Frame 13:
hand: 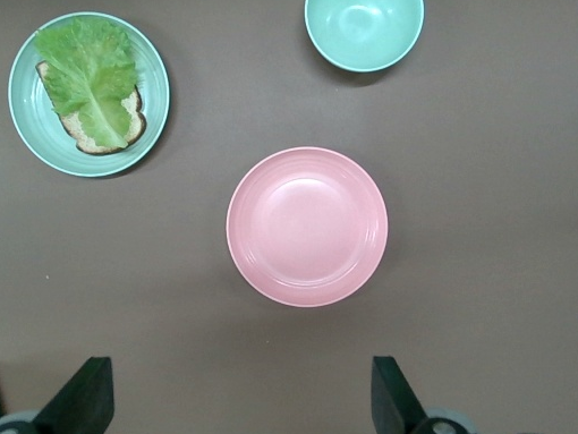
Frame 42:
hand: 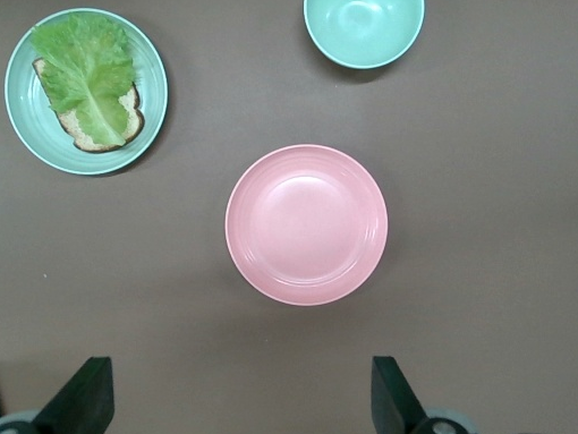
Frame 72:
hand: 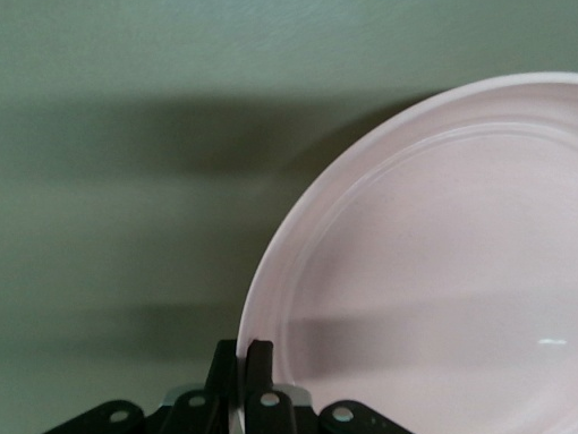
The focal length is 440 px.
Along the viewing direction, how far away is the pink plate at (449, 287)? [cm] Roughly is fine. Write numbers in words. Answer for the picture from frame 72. Eighteen centimetres
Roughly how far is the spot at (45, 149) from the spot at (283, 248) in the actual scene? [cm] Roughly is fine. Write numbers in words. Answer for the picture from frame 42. Thirty-two centimetres
